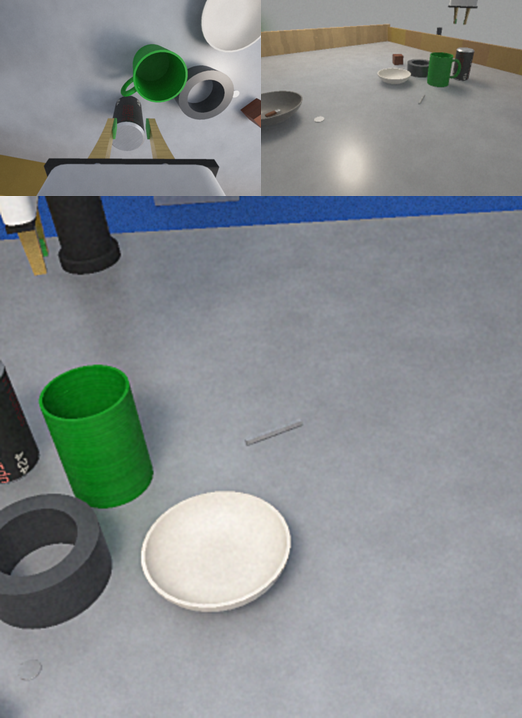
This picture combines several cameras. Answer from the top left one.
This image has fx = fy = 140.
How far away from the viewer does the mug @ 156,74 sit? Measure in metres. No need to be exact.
0.33
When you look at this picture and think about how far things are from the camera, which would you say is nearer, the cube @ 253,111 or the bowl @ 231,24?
bowl
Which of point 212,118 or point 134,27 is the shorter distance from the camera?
point 134,27
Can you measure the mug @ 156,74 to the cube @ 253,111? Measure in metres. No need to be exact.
0.25
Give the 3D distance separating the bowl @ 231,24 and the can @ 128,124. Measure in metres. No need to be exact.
0.28
